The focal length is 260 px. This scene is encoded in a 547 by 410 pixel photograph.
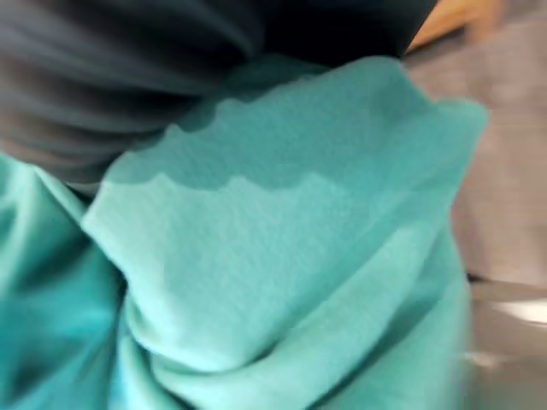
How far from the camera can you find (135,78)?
0.047 metres

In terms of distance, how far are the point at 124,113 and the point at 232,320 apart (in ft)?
0.171

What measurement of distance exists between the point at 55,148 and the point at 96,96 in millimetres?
17

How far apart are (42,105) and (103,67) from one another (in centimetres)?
1.4

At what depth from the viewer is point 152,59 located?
46mm

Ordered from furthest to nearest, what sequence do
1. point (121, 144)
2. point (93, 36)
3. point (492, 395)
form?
point (492, 395), point (121, 144), point (93, 36)

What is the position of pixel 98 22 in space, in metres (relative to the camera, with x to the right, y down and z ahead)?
(-0.025, -0.029, 0.038)

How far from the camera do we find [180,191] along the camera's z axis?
0.200ft

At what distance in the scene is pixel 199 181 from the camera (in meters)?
0.063

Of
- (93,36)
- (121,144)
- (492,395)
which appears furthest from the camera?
(492,395)

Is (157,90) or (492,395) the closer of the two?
(157,90)

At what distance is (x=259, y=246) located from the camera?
2.74 inches

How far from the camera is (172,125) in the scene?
0.199 feet

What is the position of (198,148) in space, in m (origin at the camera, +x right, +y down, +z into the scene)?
(-0.017, -0.017, 0.064)

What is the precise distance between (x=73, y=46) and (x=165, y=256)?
0.042 metres

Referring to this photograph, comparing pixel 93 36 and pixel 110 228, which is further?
pixel 110 228

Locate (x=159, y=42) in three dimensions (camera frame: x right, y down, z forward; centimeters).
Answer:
(-1.9, -3.0, 4.5)

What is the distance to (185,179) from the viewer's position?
0.061 meters

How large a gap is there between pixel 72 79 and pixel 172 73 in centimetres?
1.7

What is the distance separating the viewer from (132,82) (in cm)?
4.8

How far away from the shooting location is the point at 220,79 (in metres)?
0.057

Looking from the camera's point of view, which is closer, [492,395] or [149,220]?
[149,220]
